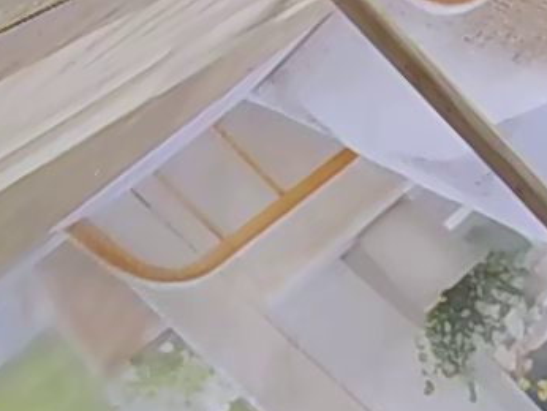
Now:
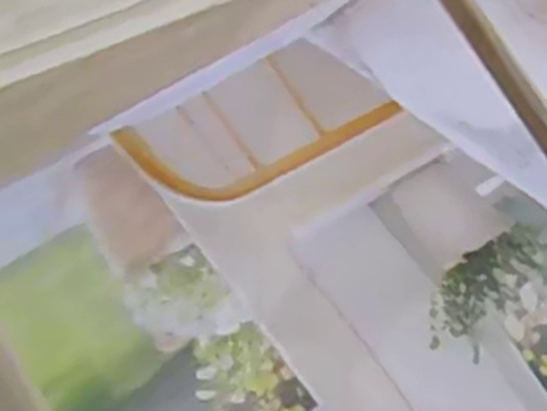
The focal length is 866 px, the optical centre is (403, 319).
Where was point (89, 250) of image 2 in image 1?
[62, 353]
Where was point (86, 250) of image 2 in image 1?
[59, 354]
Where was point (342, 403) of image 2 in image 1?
out of view
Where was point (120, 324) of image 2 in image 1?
out of view
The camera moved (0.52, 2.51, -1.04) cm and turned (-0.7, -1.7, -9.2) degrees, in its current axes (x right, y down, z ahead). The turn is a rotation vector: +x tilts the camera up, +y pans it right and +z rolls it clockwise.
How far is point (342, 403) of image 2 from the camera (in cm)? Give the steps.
In image 1: out of view, so can't triangulate
Estimated depth ≈ 53.6 cm
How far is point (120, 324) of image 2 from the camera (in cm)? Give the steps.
In image 1: out of view, so can't triangulate
Estimated depth ≈ 51.3 cm
